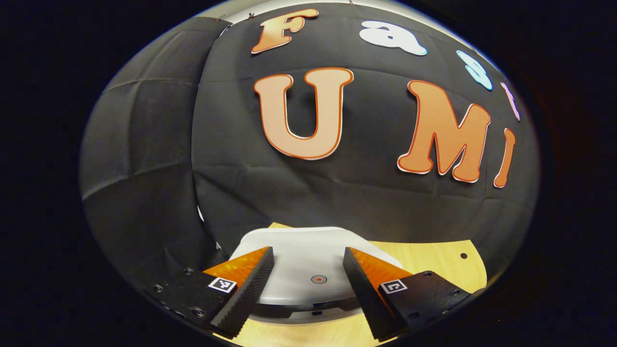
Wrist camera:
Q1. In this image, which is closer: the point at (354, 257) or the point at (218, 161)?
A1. point at (354, 257)

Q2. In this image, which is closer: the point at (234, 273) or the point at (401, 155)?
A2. point at (234, 273)

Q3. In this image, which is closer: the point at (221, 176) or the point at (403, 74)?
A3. point at (403, 74)

